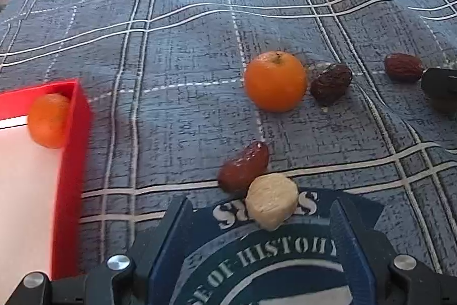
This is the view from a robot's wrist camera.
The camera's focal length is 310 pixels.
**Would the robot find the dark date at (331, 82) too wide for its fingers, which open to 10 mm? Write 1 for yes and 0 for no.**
1

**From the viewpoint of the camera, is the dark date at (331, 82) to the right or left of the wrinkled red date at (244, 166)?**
right

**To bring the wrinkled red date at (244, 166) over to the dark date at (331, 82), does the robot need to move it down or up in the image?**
up

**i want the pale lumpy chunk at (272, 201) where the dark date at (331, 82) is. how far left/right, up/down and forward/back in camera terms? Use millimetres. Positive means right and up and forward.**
35, 57, 41

